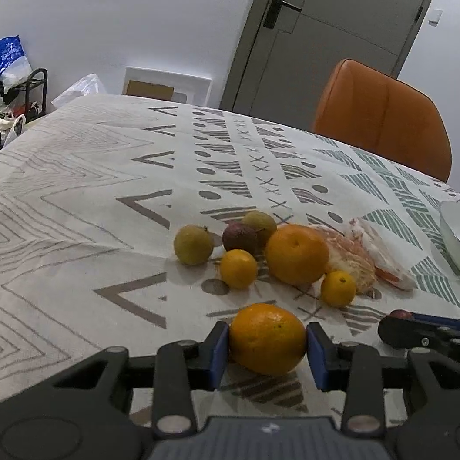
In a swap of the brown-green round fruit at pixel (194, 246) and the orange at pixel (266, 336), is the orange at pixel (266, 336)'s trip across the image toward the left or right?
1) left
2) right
1)
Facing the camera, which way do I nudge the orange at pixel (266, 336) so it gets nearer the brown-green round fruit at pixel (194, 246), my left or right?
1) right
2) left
1)
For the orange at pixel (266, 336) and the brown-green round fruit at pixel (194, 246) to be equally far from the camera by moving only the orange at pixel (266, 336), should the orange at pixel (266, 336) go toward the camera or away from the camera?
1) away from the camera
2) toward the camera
1)
